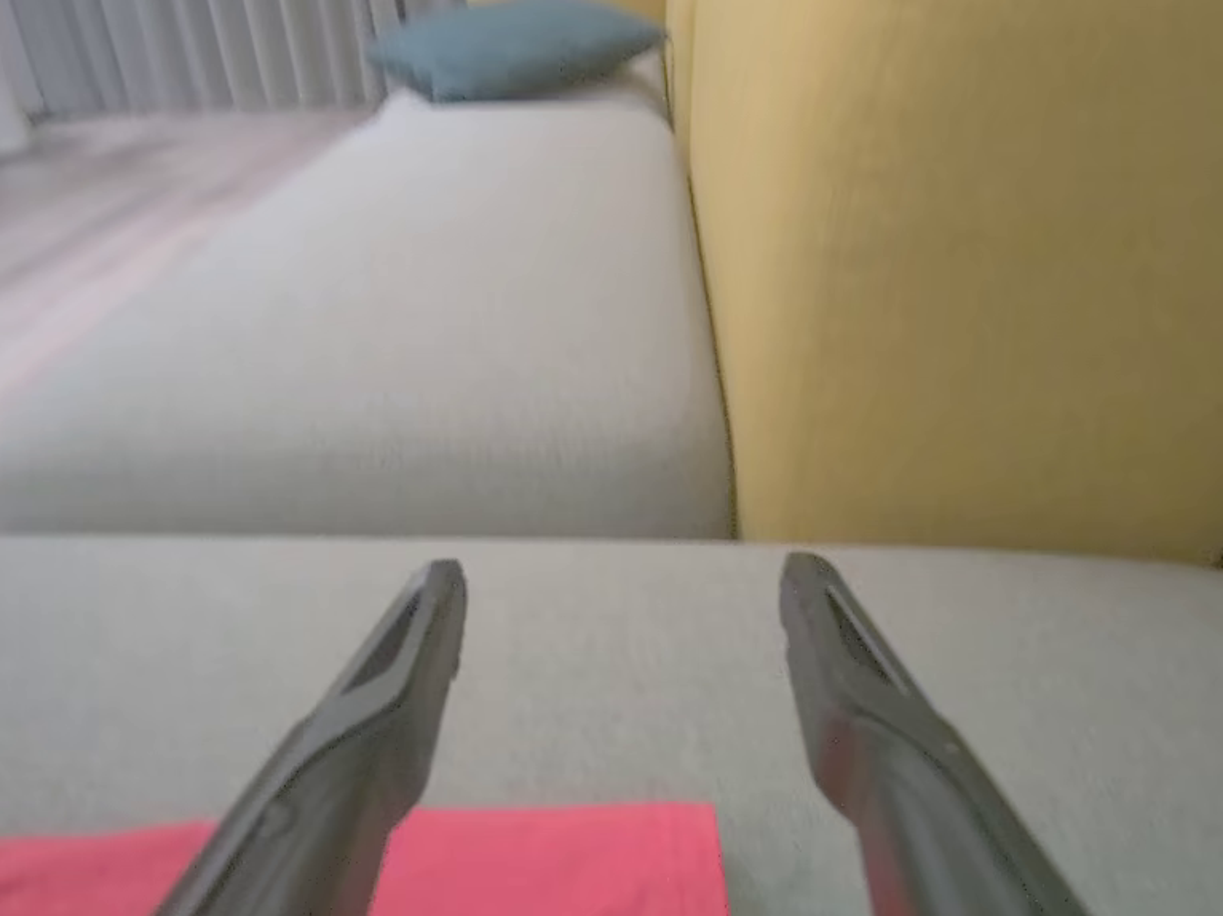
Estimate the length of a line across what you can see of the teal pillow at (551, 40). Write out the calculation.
True size ~ 53.2 cm
Opposite edges: (382, 71), (652, 22)
Apparent size = sqrt((652 - 382)**2 + (71 - 22)**2) = 274 px
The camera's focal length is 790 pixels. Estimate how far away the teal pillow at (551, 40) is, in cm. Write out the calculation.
Depth = focal length * true size / apparent size = 790 * 53.2 / 274 = 153.4 cm
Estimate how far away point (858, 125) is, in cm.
36.9
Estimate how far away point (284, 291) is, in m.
0.674
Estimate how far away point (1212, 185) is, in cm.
35.3
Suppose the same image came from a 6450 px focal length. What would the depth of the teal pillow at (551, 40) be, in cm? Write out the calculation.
Depth = focal length * true size / apparent size = 6450 * 53.2 / 274 = 1252.3 cm
